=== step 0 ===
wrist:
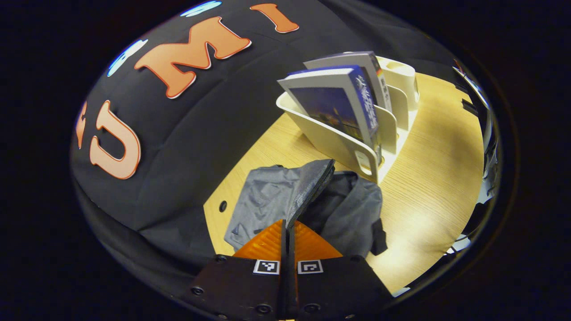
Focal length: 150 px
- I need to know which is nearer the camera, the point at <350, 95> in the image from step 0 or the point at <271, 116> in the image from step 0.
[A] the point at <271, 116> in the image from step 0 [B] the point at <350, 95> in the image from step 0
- [B]
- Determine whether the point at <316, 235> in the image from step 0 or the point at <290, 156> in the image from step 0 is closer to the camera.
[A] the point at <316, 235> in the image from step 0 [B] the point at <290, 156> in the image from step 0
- [A]
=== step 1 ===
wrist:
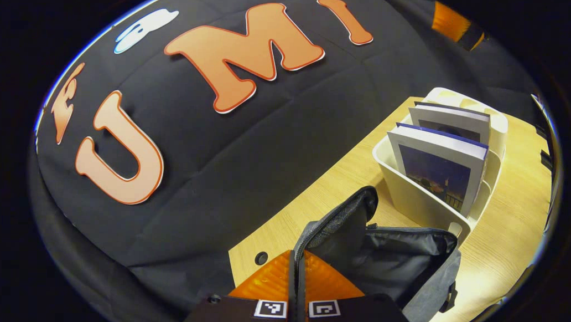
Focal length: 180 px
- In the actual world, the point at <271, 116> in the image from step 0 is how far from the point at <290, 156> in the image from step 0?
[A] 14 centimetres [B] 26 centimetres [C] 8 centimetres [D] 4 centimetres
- [B]
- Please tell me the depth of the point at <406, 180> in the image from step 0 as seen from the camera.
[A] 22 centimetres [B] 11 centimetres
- [A]
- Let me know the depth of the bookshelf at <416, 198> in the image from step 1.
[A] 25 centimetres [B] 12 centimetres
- [A]
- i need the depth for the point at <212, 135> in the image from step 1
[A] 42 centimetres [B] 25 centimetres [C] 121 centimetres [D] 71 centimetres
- [A]
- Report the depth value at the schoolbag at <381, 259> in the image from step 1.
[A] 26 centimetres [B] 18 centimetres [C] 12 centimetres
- [A]
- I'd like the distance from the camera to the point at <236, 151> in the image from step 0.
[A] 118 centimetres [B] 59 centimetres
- [B]
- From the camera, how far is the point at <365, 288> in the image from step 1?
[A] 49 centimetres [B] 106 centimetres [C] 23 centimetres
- [C]
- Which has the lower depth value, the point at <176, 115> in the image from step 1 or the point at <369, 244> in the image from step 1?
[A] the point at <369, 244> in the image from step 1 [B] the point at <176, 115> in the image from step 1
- [A]
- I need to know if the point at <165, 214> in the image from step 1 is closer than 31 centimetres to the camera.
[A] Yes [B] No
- [B]
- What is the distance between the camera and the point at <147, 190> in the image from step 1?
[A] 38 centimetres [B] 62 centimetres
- [A]
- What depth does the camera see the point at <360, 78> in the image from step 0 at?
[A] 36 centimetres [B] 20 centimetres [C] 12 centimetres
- [C]
